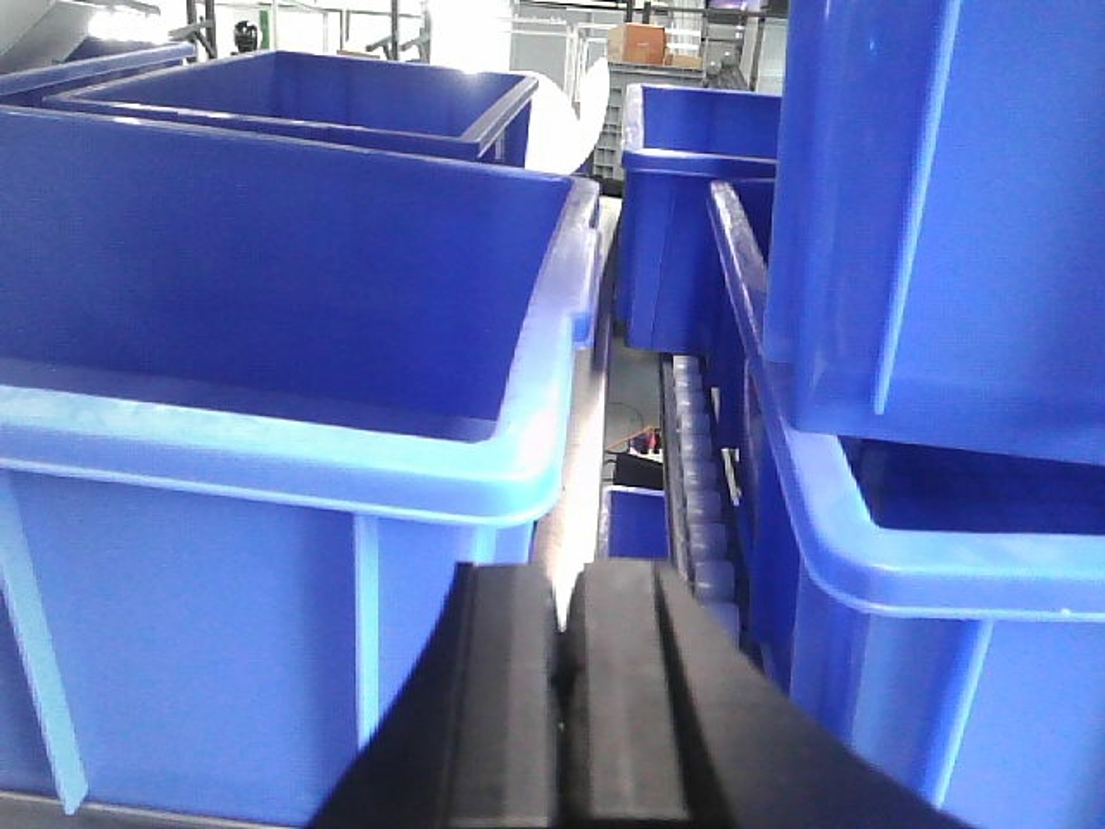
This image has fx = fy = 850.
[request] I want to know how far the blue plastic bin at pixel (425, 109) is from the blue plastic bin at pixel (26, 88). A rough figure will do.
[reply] 42 cm.
